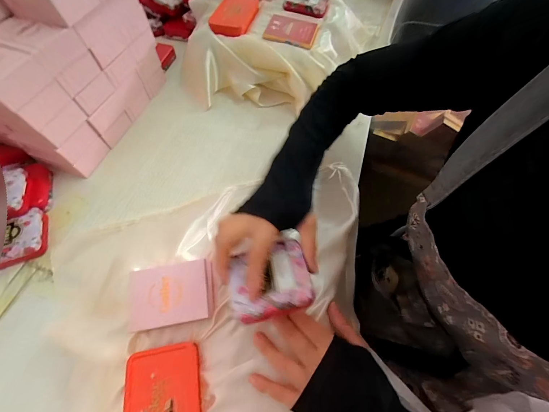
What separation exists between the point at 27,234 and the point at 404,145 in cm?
82.5

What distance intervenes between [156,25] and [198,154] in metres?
0.405

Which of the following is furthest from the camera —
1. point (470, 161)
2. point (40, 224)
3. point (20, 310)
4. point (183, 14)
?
point (183, 14)

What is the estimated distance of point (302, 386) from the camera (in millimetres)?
245

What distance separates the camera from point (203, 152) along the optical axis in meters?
0.448

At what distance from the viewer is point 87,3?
0.334m

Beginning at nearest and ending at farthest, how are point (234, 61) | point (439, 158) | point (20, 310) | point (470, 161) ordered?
point (470, 161) < point (20, 310) < point (234, 61) < point (439, 158)

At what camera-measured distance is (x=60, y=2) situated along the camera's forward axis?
0.308 metres

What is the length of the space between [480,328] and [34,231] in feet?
1.828

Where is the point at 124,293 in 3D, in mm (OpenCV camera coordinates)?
(-176, 102, 290)

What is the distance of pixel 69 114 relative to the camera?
0.357 metres

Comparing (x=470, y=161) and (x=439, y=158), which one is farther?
(x=439, y=158)

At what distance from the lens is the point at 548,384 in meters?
0.211

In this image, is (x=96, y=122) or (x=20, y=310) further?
(x=96, y=122)

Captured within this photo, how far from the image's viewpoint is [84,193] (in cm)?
40.1

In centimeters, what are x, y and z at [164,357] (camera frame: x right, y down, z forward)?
(-11.5, 15.8, 26.0)

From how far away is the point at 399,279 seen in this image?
1.535ft

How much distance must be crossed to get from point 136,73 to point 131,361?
0.459 meters

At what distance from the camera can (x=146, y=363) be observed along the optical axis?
0.258 meters

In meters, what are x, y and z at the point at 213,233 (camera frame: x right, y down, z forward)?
(-0.087, 0.039, 0.352)

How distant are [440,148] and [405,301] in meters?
0.441

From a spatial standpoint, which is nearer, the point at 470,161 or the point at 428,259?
the point at 470,161

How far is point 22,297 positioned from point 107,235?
0.404ft
